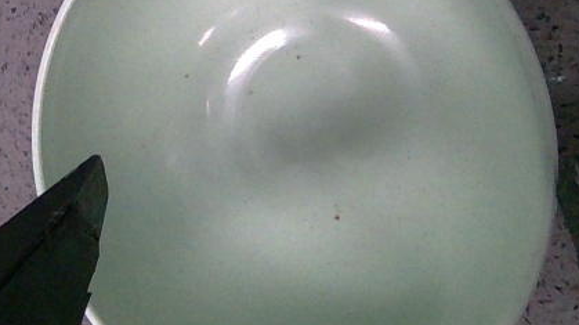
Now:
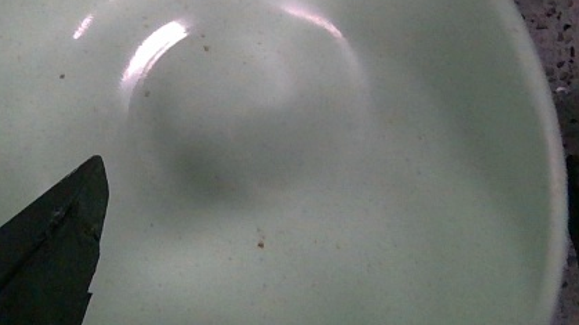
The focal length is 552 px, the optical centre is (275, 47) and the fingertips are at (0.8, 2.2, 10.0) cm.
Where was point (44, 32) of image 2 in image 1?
[177, 40]
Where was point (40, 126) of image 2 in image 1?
[170, 114]
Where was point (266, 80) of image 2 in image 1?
[344, 81]
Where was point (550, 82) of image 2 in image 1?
[544, 72]
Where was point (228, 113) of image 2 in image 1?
[313, 108]
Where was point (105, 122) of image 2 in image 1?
[218, 113]
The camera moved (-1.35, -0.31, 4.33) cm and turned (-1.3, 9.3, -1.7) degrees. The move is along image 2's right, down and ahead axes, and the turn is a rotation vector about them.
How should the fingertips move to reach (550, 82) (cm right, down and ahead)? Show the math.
Same point in image 1: (544, 72)
Lens distortion: small
Corrected for the turn = (544, 72) rotated by (1.3, -9.3, 1.7) degrees = (440, 64)
Disparity in x = 440 - 550 = -110 px
Pixels from centre = 440 - 275 = 165 px
Depth = (focal length × move right - pixels from centre × move ahead) / disparity = (552 × (-1.35) - 165 × 4.33) / (-110) = (-745.2 - 714.45) / (-110) = -1459.65 / (-110) = 13.3 cm
Right of the camera = (x - centre x) × depth / focal length = (550 - 275) × 13.3 / 552 = 6.6 cm
Down from the camera = (y - centre y) × depth / focal length = (82 - 47) × 13.3 / 552 = 0.8 cm
Offset = (right, down, depth) - fingertips = (6.6, 0.8, 13.3) - (0.8, 2.2, 10.0) = (5.8, -1.4, 3.3) cm
Is that point where the fingertips would close? no
